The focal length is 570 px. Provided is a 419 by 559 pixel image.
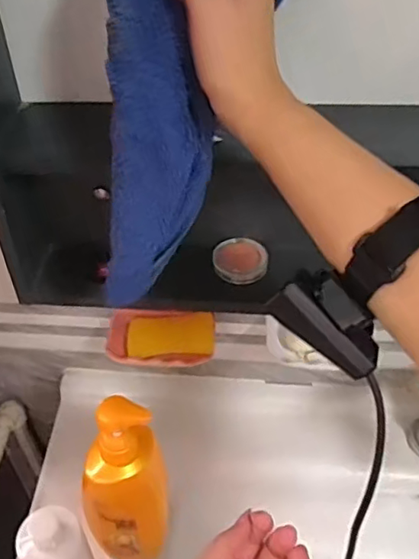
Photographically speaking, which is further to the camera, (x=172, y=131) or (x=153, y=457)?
(x=153, y=457)

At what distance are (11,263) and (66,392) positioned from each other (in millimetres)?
326

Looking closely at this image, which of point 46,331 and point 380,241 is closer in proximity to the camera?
point 380,241

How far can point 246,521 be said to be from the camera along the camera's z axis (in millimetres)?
400

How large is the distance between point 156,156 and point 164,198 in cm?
3.1

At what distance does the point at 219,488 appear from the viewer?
791mm

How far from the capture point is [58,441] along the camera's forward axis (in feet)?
2.511

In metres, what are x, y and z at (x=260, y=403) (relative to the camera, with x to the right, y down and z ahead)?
(0.070, 0.172, 0.804)

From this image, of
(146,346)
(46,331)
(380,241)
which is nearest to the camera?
(380,241)

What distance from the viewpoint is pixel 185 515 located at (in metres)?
0.774

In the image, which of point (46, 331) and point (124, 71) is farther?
point (46, 331)

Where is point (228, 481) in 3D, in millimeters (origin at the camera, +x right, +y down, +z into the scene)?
(25, 276, 793)

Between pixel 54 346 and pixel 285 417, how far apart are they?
1.096ft

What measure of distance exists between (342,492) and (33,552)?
1.472 feet

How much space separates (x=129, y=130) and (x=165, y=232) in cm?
7.6

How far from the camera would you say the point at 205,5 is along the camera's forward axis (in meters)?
0.310

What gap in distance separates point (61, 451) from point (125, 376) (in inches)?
5.10

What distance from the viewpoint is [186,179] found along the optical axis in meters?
0.370

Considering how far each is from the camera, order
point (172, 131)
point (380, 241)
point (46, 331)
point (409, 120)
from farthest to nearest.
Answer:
point (46, 331) > point (409, 120) > point (172, 131) > point (380, 241)

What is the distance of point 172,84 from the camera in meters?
0.338

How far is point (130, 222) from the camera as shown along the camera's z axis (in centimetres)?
37.5

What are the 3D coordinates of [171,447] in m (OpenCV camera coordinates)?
(-0.053, 0.230, 0.789)

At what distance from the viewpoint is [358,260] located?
1.024 ft
